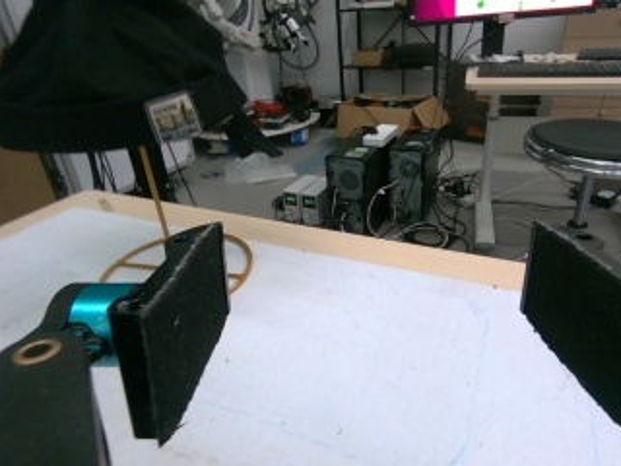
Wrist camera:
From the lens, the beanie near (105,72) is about 29cm away.
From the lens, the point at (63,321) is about 8cm away.
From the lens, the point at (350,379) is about 31cm away.
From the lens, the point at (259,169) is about 258cm away.
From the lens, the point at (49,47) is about 30cm away.
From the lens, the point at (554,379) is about 29cm away.
